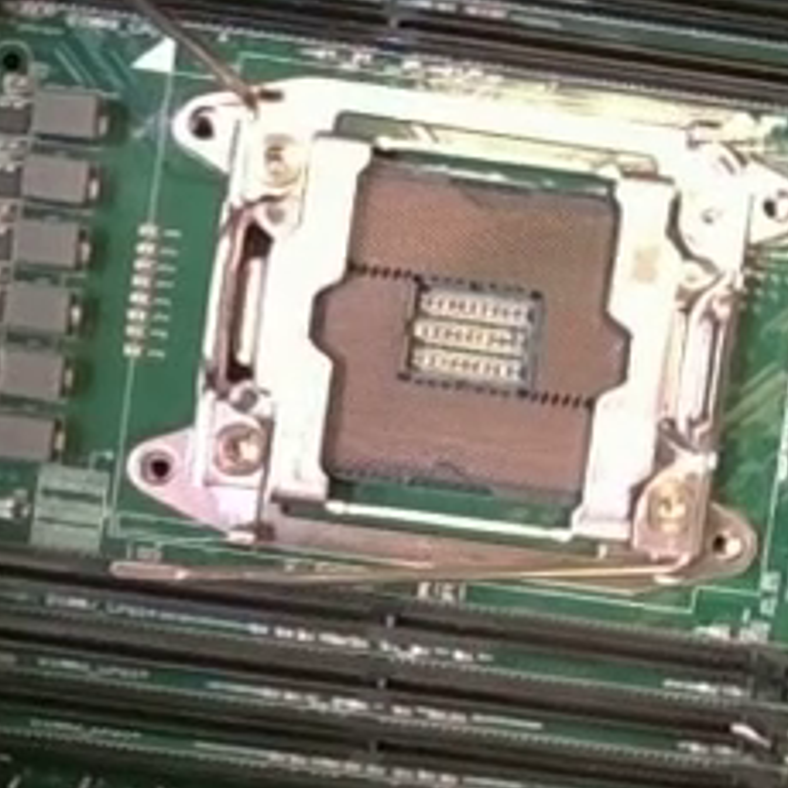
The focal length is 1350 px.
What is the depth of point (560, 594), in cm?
22.2
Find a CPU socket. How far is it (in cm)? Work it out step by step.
Position in the image: (481, 292)
Edges: (214, 292), (723, 363)
Size in the image = √((723 - 214)² + (363 - 292)²) = 514 px
Real size ≈ 8.3 cm
Depth = focal length · real size / size in the image = 1350 · 8.3 / 514 = 21.8 cm
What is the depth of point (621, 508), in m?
0.218
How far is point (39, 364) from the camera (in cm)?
21.5
